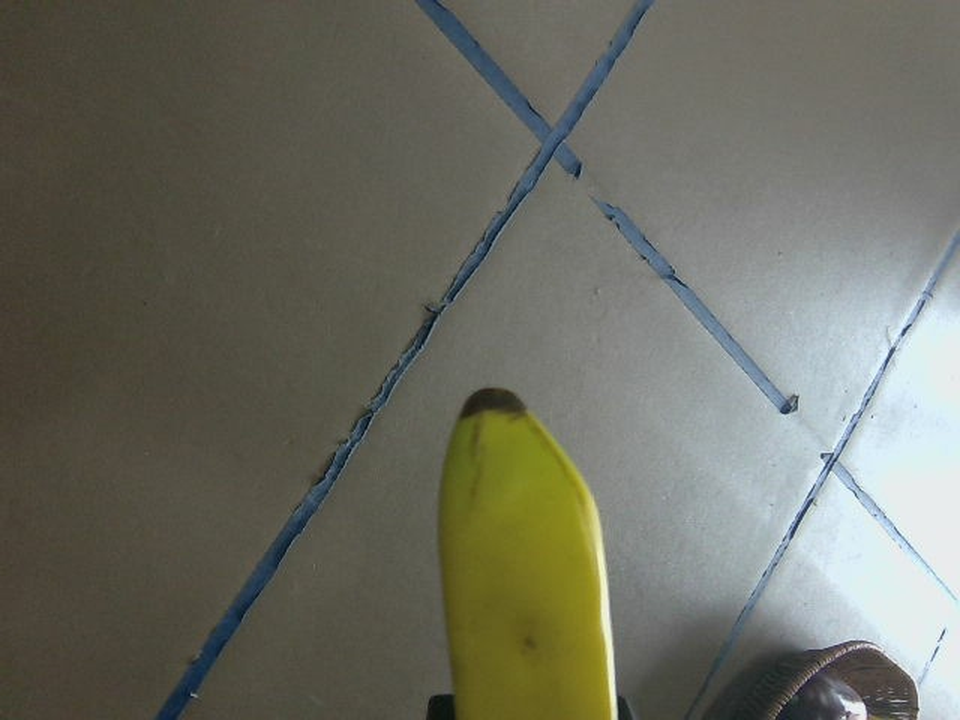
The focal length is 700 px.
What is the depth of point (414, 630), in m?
0.395
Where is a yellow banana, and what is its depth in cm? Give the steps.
Position in the image: (521, 540)
Edges: (441, 563), (602, 549)
Apparent size = sqrt((602 - 441)**2 + (563 - 549)**2) = 162 px
Actual size ~ 3.0 cm
Depth = focal length * actual size / apparent size = 700 * 3.0 / 162 = 13.0 cm
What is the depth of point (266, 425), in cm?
32.2
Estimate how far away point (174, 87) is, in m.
0.272
